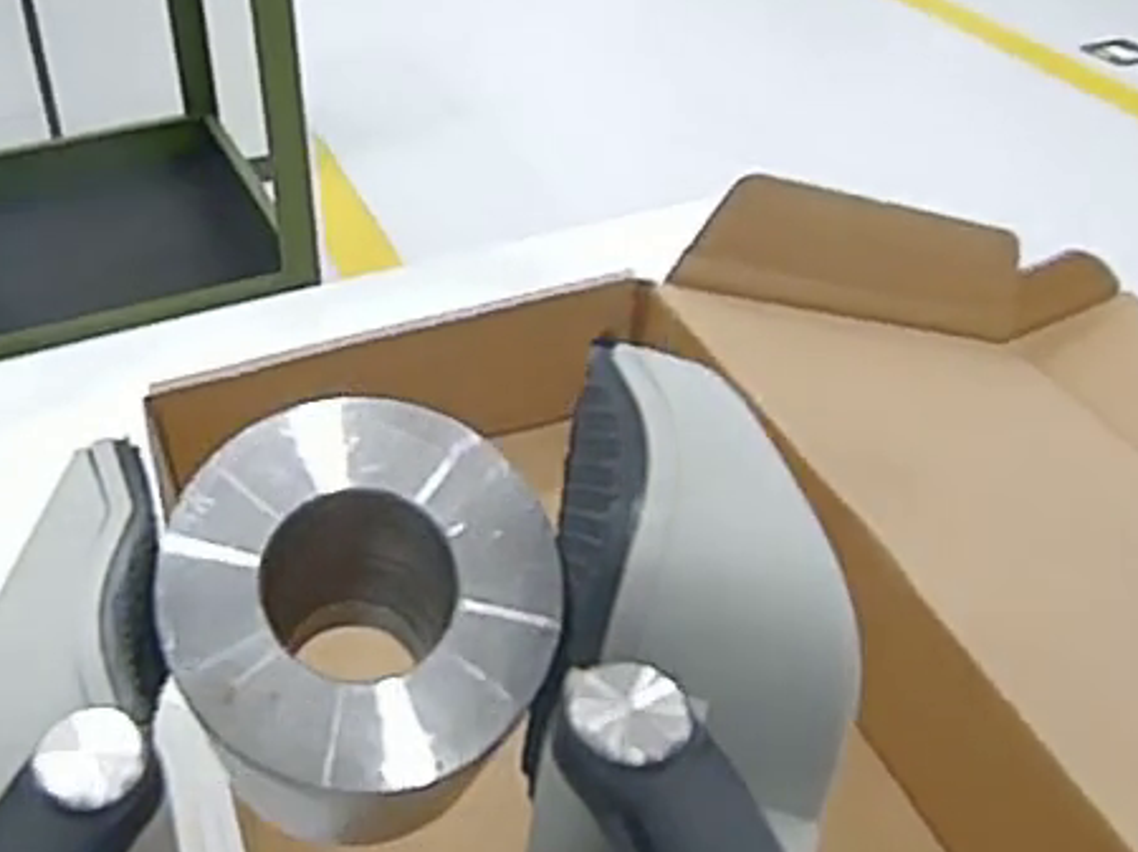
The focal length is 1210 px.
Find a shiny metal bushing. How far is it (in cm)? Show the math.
Location: (357, 511)
Endpoints: (208, 463), (494, 749)
Apparent size = √((494 − 208)² + (749 − 463)²) = 404 px
Actual size ≈ 3.8 cm
Depth = focal length × actual size ÷ apparent size = 1210 × 3.8 ÷ 404 = 11.4 cm
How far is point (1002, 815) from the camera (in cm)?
33.8
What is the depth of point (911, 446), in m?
0.438
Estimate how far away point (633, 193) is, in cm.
194.7
